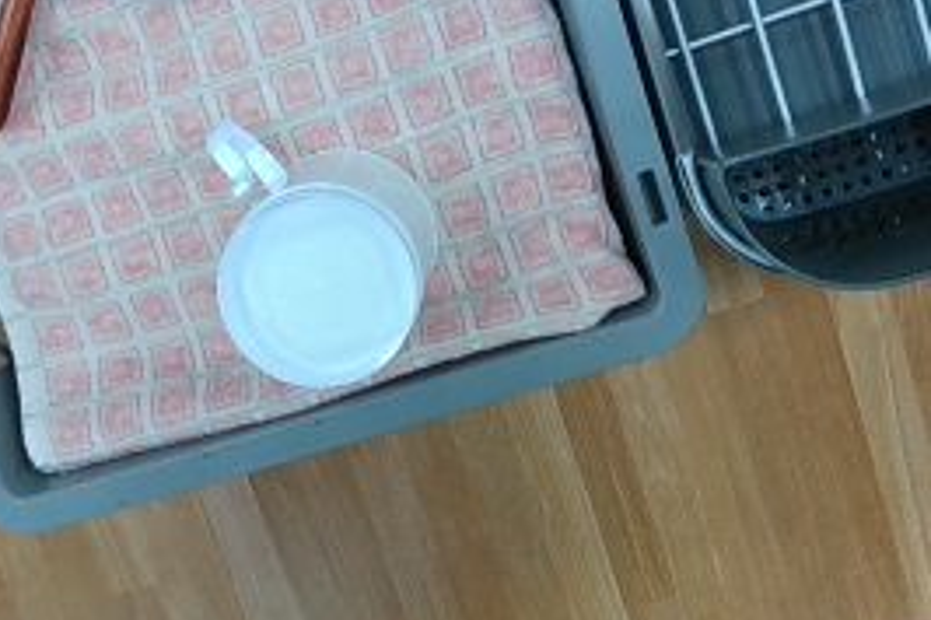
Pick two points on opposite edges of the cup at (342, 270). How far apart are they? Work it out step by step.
Actual size ~ 6.4 cm
Edges: (228, 247), (420, 286)
Size in pixels = sqrt((420 - 228)**2 + (286 - 247)**2) = 196 px
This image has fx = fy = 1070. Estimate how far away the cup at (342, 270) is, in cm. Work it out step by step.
Distance from the camera = focal length * actual size / size in pixels = 1070 * 6.4 / 196 = 34.9 cm
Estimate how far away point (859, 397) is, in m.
0.51
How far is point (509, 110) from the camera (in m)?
0.40
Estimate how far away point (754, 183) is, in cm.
44.5
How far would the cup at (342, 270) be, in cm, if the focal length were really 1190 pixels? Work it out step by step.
Distance from the camera = focal length * actual size / size in pixels = 1190 * 6.4 / 196 = 38.9 cm
